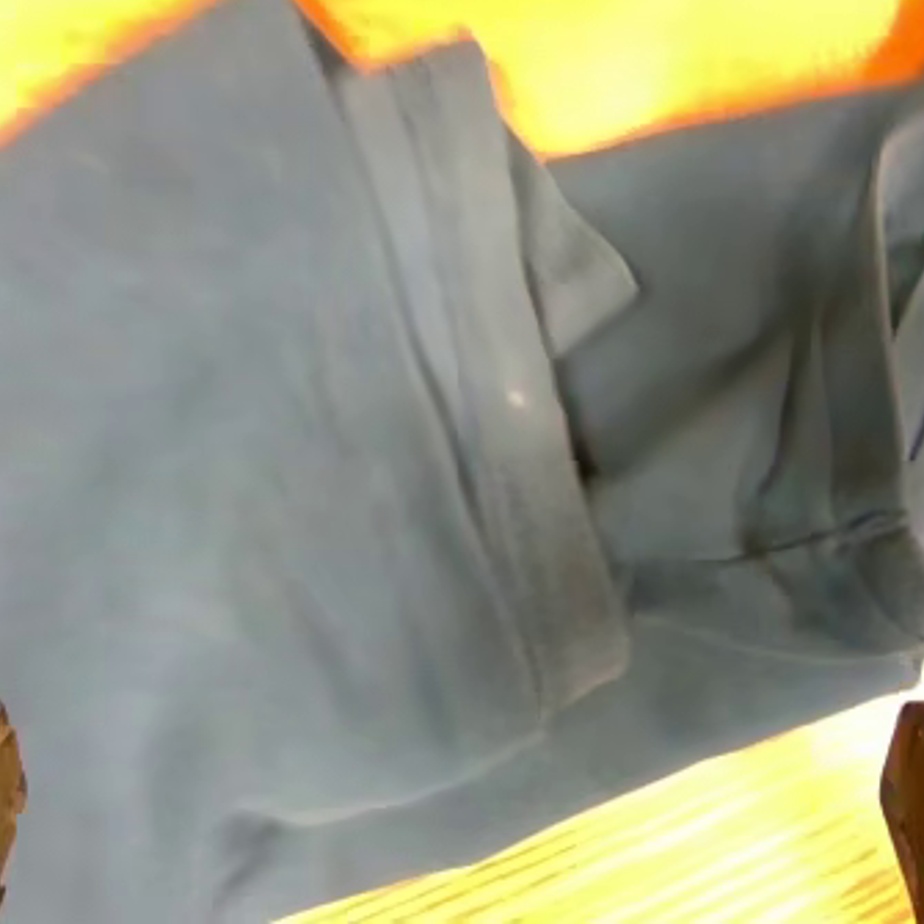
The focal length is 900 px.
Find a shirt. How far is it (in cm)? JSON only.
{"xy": [268, 514], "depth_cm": 23.6}
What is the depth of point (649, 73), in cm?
26.1
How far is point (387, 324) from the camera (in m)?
0.237
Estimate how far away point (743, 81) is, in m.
0.271
